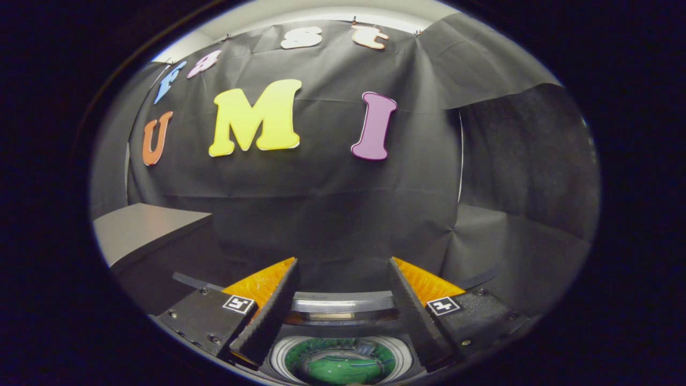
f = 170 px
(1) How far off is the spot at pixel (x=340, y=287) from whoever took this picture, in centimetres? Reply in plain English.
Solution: Seen from the camera, the spot at pixel (x=340, y=287) lies at a depth of 69.7 centimetres.
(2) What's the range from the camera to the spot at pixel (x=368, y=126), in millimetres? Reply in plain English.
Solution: The estimated depth of the spot at pixel (x=368, y=126) from the camera is 566 millimetres.
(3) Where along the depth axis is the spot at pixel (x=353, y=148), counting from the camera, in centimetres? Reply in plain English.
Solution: From where the picture was taken, the spot at pixel (x=353, y=148) is about 57.7 centimetres away.
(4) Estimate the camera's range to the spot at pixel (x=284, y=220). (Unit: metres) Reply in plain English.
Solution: Looking through the camera, the spot at pixel (x=284, y=220) is about 0.588 metres away.
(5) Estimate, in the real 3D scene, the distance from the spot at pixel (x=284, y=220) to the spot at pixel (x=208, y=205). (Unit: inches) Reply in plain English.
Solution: Taking depth into account, the spot at pixel (x=284, y=220) and the spot at pixel (x=208, y=205) are 13.1 inches apart.
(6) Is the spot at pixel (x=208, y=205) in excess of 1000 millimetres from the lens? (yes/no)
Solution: No
